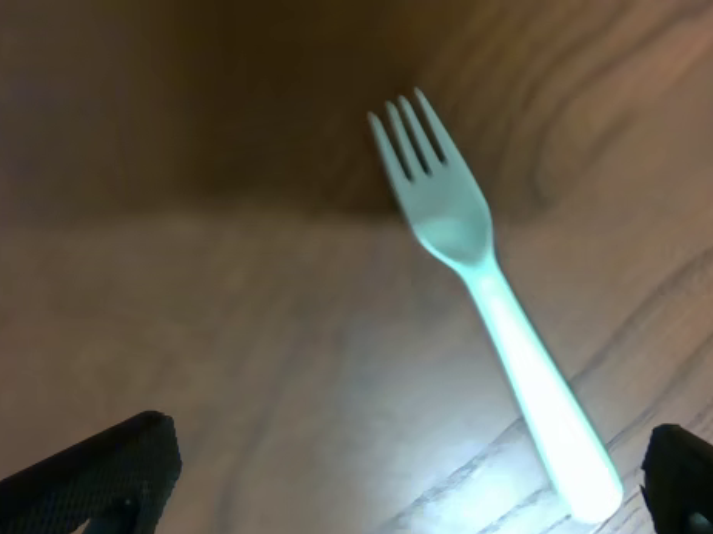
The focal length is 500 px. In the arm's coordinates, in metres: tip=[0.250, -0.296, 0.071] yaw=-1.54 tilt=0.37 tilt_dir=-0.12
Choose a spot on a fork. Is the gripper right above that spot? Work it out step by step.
Fork: pixel (433, 183)
Going straight down, the gripper lands at: (393, 358)
Error right in the image: about 0.013 m
Error up in the image: about 0.061 m
Image right, in the arm's axes = (cos(yaw), sin(yaw)) = (cos(-1.54), sin(-1.54)) = (0.031, -1.000)
Image up, in the arm's axes = (-sin(yaw), cos(yaw)) = (1.000, 0.031)
Move = error right * image right + error up * image up = 0.013 * (0.031, -1.000) + 0.061 * (1.000, 0.031) = (0.061, -0.011) m
New position = tip + move = (0.250, -0.296) + (0.061, -0.011) = (0.311, -0.307) m
Length of the move = sqrt(0.061^2 + (-0.011)^2) = 0.062 m
Lined up (within 0.02 m)? 0.062 >= 0.02, so no
